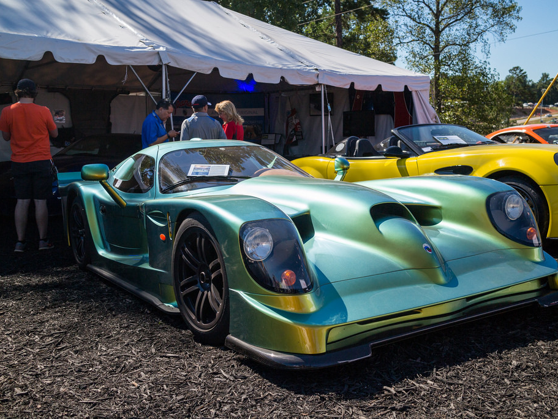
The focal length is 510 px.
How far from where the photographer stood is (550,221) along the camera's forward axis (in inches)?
168

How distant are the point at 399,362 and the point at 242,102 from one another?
1286cm

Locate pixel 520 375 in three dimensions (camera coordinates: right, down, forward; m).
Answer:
(1.05, 0.72, 2.21)

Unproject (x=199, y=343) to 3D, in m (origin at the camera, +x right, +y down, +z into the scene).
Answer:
(-0.42, 0.71, 2.73)

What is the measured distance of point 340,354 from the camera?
212cm

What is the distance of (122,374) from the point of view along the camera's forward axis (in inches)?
96.0

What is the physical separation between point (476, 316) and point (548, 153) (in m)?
2.64

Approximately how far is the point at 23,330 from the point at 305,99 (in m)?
11.6

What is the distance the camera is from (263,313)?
220 centimetres

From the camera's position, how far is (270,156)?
3.89 meters

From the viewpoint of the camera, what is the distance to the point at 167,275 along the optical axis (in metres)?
2.94

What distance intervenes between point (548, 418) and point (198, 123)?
476 cm

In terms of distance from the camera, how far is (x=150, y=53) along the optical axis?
7118 mm

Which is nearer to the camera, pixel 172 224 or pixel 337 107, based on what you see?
pixel 172 224

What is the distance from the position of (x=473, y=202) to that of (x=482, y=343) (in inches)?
37.4

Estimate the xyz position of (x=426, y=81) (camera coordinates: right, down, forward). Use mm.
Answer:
(3375, -2926, 11627)

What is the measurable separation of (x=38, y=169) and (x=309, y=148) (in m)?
9.47

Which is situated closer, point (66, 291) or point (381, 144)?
point (66, 291)

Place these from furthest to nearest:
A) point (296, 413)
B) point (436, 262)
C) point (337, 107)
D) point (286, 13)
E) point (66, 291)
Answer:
point (286, 13) → point (337, 107) → point (66, 291) → point (436, 262) → point (296, 413)

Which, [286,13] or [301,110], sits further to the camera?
[286,13]

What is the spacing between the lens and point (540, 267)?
283 centimetres

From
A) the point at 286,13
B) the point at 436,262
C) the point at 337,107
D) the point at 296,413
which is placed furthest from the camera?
the point at 286,13

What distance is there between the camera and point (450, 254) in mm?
2745
